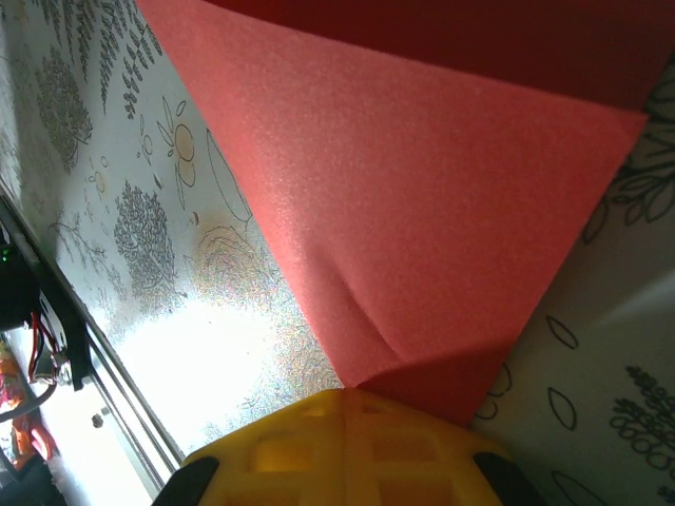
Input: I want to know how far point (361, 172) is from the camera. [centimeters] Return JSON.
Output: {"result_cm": 7.1}
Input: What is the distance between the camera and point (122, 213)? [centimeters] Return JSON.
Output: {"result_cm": 16.4}
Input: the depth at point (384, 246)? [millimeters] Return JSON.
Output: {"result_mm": 72}
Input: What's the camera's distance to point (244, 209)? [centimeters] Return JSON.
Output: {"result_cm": 10.4}
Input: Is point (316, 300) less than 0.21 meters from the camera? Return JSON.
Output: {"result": true}
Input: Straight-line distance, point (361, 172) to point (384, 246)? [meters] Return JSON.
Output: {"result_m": 0.013}
